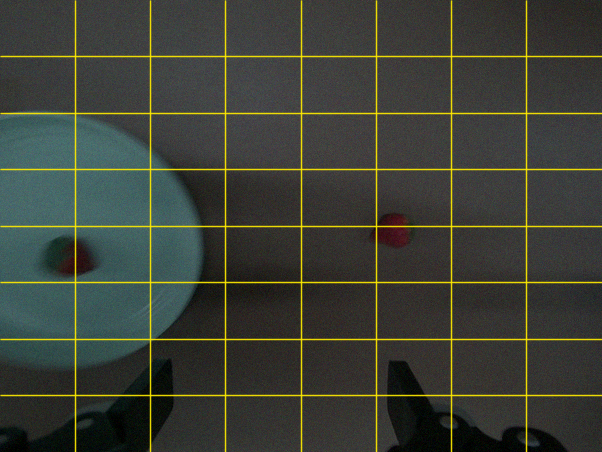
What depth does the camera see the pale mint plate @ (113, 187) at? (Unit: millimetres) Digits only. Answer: 284
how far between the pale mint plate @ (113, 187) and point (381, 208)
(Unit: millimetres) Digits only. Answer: 232
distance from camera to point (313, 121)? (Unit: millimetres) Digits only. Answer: 312
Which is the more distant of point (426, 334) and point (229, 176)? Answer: point (426, 334)
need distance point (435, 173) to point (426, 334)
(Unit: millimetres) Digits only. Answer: 175
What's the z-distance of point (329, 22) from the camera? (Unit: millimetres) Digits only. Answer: 294
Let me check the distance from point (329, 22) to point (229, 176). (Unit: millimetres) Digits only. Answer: 150
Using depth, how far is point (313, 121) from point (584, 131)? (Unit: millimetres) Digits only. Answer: 289
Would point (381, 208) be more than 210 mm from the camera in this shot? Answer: yes
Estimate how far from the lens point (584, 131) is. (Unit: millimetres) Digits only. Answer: 374
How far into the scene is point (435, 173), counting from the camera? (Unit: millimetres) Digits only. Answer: 350
